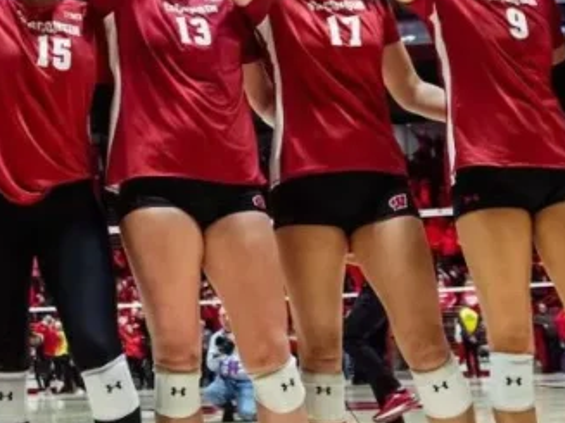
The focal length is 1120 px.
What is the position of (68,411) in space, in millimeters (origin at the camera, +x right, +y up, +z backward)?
(-2233, -2078, -11677)

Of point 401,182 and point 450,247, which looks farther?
point 450,247

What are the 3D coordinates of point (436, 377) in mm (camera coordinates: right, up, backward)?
(435, -470, -3254)

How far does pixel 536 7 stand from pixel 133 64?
1.23 meters

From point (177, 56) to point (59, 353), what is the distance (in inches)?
508

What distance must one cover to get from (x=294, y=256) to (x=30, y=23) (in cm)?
104

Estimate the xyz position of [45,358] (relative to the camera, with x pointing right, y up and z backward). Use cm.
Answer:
(-336, -208, -1586)

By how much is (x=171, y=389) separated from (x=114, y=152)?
70cm

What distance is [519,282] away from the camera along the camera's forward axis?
10.5 feet

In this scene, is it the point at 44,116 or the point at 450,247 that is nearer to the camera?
the point at 44,116

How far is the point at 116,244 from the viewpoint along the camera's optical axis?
1444cm

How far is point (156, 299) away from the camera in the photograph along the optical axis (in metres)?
3.11

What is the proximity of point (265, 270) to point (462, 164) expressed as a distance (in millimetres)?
650

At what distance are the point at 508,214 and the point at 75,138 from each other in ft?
4.12

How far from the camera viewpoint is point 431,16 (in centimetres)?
338

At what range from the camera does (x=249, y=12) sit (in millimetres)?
3319

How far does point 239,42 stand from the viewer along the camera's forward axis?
337 centimetres

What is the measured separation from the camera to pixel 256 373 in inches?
125

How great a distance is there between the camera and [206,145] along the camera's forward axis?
3165 millimetres

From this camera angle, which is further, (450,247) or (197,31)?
(450,247)

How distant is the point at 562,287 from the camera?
10.6 feet
